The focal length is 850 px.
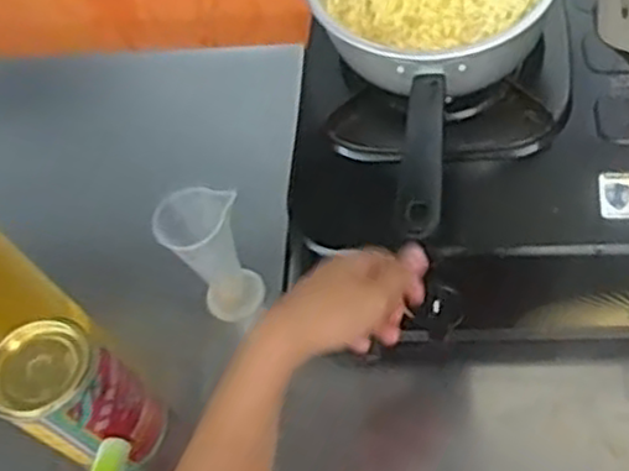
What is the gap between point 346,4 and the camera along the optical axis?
0.68 meters

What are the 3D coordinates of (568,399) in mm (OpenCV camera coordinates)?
(202, 131, 651)

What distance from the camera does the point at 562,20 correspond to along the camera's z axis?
0.70 metres

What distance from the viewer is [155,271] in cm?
86.3

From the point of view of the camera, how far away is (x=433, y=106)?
1.845 ft

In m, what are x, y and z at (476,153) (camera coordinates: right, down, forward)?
(0.132, -0.066, 0.673)

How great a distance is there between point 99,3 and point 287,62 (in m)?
0.35

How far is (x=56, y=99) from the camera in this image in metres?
0.96

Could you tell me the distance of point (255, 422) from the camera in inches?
18.91

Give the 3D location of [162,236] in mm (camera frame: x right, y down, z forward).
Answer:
(-108, 0, 662)

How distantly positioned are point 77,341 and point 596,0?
1.610ft

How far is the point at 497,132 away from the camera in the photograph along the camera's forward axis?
26.81 inches

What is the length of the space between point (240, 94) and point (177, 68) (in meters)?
0.07

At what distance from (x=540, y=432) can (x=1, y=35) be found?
0.83 metres

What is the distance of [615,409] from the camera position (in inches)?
24.89

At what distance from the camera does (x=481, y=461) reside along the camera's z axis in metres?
0.65
